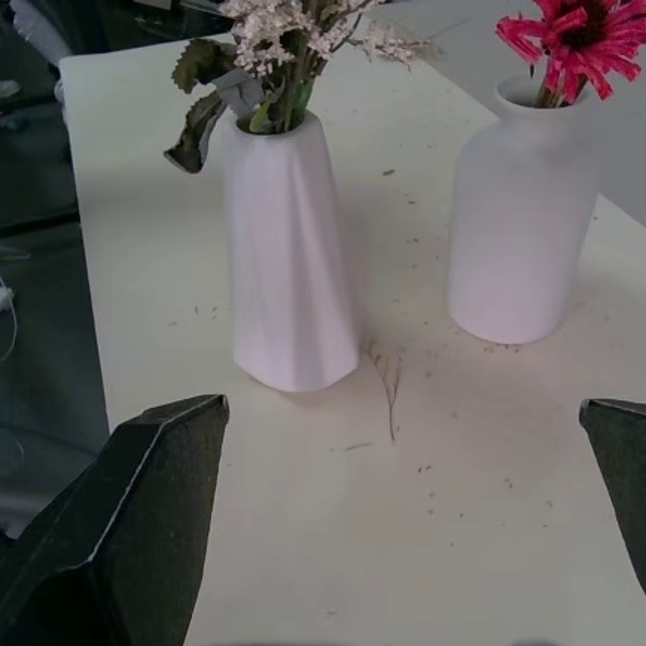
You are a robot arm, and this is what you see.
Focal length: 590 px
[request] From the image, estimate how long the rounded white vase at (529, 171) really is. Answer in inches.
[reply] 5.2 inches
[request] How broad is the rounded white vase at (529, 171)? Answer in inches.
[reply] 2.8 inches
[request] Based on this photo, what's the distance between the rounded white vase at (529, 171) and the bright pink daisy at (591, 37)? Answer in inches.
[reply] 2.7 inches
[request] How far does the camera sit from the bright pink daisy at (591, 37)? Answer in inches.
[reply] 8.9 inches
